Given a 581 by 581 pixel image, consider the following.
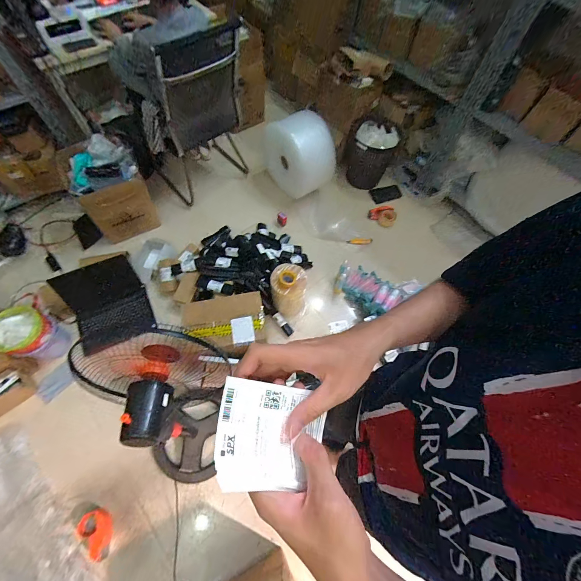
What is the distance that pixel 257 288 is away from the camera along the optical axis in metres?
1.629

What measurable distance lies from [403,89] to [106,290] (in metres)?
2.281

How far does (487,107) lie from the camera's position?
5.207 ft

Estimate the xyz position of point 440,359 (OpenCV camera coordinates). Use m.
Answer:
(0.187, 0.086, 0.357)

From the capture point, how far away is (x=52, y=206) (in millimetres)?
1878

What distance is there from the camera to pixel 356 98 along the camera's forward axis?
6.463ft

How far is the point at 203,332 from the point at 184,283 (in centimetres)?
39.6

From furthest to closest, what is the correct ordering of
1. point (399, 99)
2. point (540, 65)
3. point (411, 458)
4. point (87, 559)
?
point (399, 99) → point (540, 65) → point (87, 559) → point (411, 458)

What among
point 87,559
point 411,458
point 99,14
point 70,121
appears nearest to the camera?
point 411,458

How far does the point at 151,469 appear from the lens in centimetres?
133.0

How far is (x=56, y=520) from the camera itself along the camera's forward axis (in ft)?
4.085

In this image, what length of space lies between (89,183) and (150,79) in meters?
0.601

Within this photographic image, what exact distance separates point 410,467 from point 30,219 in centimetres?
240.7

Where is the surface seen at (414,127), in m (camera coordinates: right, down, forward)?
(0.808, -1.058, 1.865)

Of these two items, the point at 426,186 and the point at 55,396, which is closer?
the point at 55,396

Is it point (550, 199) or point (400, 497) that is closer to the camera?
point (400, 497)

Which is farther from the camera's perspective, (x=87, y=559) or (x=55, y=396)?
(x=55, y=396)

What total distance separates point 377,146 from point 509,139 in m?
0.750

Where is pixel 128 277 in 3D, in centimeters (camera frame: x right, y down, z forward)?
(-93.4, -7.7, 165.8)

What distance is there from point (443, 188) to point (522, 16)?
3.281ft

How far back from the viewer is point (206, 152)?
2.265 metres

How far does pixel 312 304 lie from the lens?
174.0 cm

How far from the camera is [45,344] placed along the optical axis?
1425 millimetres
